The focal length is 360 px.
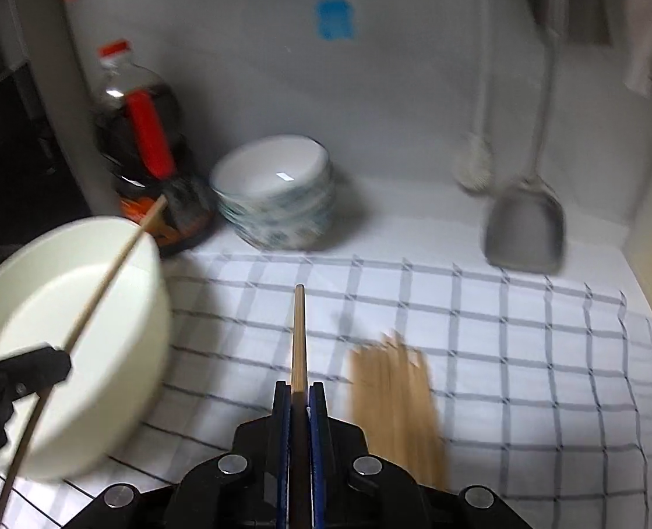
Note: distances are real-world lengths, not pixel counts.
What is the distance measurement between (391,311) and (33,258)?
0.414m

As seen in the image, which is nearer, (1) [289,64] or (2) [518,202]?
(2) [518,202]

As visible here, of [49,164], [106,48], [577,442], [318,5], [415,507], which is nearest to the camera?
[415,507]

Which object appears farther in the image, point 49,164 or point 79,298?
point 49,164

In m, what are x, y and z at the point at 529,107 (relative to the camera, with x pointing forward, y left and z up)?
(0.310, -0.216, 0.173)

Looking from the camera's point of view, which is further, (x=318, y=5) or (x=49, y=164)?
(x=49, y=164)

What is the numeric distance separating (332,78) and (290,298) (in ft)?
0.769

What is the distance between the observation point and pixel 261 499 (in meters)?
0.063

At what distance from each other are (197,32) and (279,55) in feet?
0.327

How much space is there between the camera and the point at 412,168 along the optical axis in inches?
15.69

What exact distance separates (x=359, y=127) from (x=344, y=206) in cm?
10.1

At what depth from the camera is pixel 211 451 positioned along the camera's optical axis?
0.741ft

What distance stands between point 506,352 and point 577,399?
0.080m

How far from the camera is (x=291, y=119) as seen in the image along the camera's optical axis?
1.262 feet

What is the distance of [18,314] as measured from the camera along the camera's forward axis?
31.7 centimetres

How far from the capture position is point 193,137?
1.349ft

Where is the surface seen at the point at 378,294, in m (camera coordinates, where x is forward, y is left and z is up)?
(0.317, -0.047, -0.026)

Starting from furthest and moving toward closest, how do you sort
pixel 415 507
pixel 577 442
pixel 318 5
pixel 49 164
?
pixel 49 164 → pixel 318 5 → pixel 577 442 → pixel 415 507

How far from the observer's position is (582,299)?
11.06 inches

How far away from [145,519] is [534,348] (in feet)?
1.024

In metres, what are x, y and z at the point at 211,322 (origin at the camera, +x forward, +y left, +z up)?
(0.317, 0.106, -0.053)

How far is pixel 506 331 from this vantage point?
11.24 inches

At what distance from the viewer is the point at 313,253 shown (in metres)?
0.357
